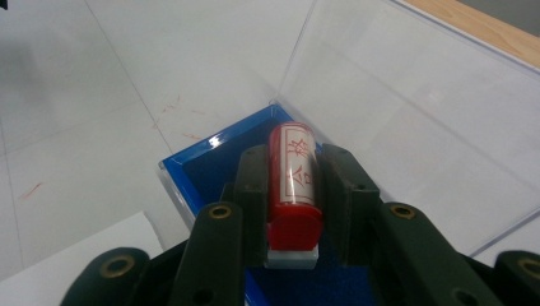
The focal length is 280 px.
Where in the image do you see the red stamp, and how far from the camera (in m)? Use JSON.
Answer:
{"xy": [293, 185], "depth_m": 0.088}

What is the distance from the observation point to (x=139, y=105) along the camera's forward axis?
208 millimetres

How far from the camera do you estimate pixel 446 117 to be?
20.4 centimetres

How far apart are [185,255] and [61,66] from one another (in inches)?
10.02

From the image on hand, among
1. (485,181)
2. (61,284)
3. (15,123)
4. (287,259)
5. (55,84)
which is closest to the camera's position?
(287,259)

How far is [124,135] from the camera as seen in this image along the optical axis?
0.626 ft

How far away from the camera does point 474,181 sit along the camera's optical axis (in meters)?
0.173

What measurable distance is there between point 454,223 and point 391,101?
3.89 inches

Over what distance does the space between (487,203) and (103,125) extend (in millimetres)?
255

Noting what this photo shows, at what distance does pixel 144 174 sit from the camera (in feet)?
0.568

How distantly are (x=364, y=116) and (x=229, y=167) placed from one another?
0.358 feet

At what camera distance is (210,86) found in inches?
8.70

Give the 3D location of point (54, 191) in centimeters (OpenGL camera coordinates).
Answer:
(-13.0, -2.4, -16.5)

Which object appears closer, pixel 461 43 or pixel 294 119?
pixel 294 119

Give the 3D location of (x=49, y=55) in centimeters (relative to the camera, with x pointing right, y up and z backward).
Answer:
(-19.2, 8.5, -24.0)

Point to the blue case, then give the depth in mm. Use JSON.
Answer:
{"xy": [191, 168], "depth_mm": 158}

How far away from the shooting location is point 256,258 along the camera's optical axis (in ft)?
0.258

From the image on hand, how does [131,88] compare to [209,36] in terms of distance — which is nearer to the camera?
[131,88]

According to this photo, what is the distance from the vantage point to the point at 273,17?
28.2 centimetres
